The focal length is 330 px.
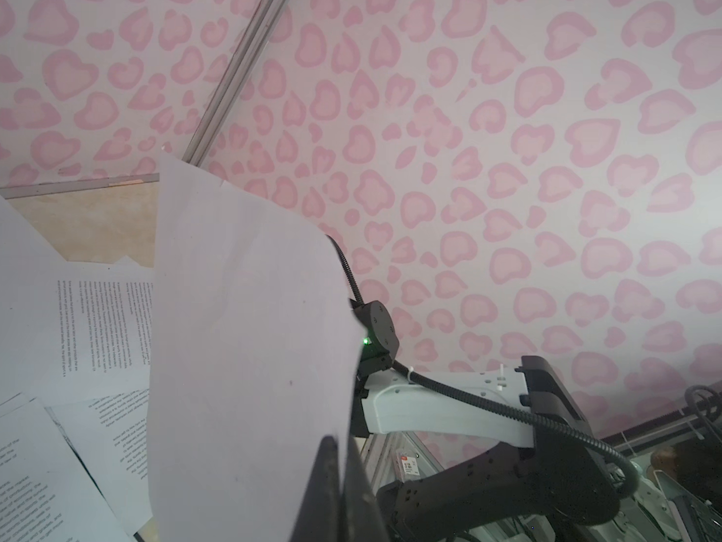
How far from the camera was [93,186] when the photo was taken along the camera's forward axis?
59.1cm

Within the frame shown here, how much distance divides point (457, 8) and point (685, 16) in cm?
30.7

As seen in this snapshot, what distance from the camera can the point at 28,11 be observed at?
36.4 centimetres

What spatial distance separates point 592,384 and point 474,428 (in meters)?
0.455

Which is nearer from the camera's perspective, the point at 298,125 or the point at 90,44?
the point at 90,44

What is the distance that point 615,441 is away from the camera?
0.667 meters

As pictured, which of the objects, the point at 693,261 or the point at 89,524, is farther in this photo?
the point at 693,261

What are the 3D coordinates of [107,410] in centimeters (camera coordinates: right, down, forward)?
(-33.6, 17.2, 41.2)

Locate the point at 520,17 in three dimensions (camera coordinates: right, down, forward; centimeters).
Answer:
(25.2, -37.8, 54.1)

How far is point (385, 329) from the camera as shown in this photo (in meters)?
0.387

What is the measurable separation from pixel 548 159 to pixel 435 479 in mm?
509

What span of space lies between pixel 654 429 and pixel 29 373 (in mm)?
972

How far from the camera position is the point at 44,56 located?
40.9cm

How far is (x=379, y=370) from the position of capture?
1.242 ft

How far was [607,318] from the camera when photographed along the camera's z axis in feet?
2.065

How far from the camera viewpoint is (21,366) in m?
0.372

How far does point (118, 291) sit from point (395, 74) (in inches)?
23.62

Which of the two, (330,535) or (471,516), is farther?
(471,516)

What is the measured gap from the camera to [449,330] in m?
0.733

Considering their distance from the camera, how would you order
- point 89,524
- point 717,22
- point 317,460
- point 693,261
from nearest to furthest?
point 317,460 < point 89,524 < point 717,22 < point 693,261

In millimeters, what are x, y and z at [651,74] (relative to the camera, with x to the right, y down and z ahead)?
(427, -272, 519)

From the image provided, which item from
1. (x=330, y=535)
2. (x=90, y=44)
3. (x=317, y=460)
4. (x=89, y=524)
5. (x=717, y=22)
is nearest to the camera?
(x=330, y=535)

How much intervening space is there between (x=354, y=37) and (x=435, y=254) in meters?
0.421
